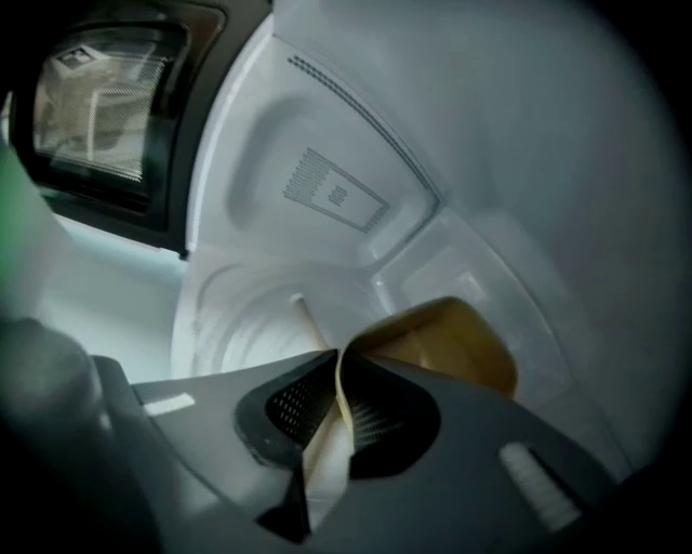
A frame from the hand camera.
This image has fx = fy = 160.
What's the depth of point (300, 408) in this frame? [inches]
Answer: about 2.8 inches
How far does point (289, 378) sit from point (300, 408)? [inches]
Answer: about 0.9 inches
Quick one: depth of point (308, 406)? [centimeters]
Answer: about 7.9 centimeters
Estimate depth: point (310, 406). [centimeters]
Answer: about 8.1 centimeters
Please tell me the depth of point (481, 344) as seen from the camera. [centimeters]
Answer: about 14.3 centimeters
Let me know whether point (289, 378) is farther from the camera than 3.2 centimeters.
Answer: yes
